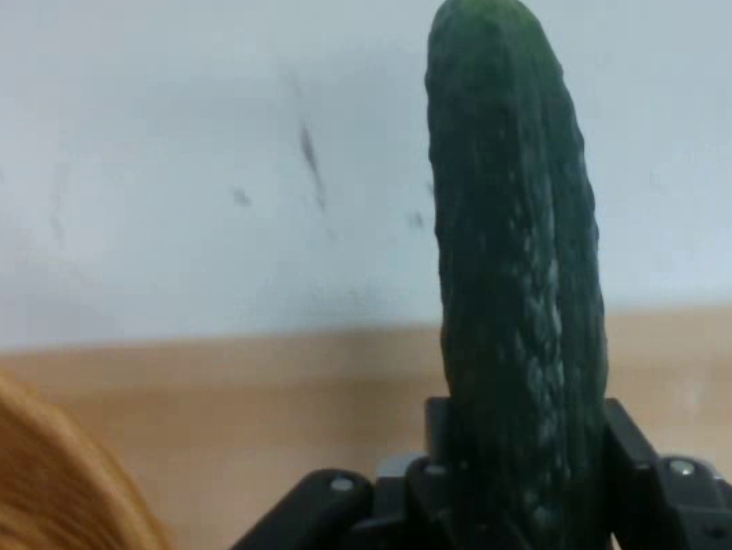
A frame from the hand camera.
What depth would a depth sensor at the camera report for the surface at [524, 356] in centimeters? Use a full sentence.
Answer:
The camera is separated from the surface at [524, 356] by 14.2 cm.
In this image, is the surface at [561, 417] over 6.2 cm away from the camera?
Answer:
Yes.
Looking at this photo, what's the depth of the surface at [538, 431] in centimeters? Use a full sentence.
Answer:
Relative to the camera, the surface at [538, 431] sits at a depth of 14.2 cm.
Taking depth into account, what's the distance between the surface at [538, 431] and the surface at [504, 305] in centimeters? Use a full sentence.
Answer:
The estimated distance from the surface at [504, 305] to the surface at [538, 431] is 2.2 cm.
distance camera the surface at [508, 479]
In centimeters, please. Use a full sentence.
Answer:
From where the picture was taken, the surface at [508, 479] is about 14.1 cm away.
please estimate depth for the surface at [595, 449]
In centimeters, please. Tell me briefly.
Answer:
The scene depth at the surface at [595, 449] is 14.8 cm.
